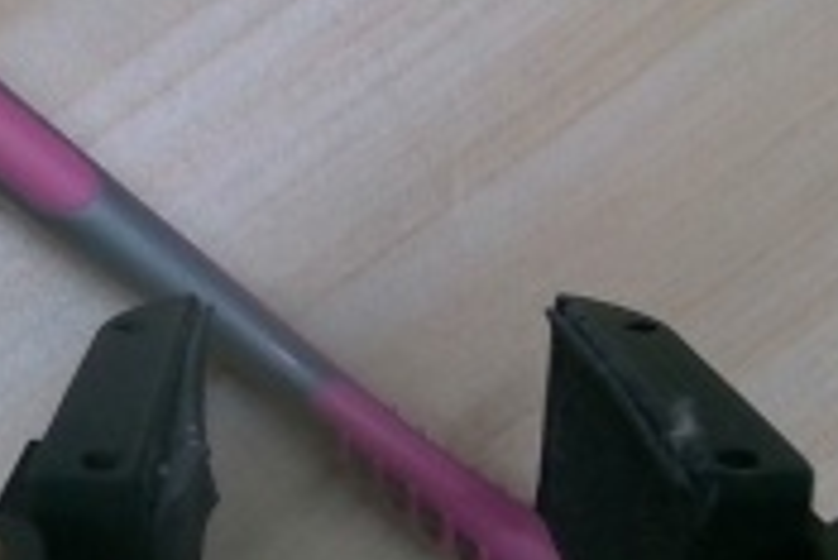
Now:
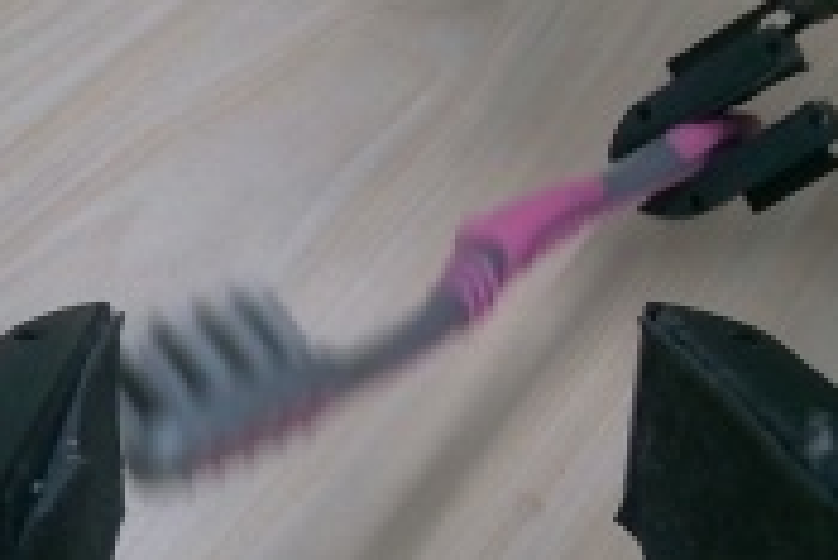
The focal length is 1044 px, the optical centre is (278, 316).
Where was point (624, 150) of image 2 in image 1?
moved
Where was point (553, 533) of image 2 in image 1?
out of view
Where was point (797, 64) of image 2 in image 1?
moved
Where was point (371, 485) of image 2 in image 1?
out of view
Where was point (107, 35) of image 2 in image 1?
out of view
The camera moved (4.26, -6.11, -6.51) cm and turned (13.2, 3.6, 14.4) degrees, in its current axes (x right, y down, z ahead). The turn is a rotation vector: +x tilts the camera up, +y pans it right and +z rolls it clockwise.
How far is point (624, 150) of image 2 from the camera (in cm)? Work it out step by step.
Same point in image 1: it moved, so can't triangulate
Estimated depth ≈ 21.9 cm
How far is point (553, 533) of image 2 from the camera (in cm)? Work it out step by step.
Same point in image 1: out of view, so can't triangulate
Estimated depth ≈ 22.1 cm
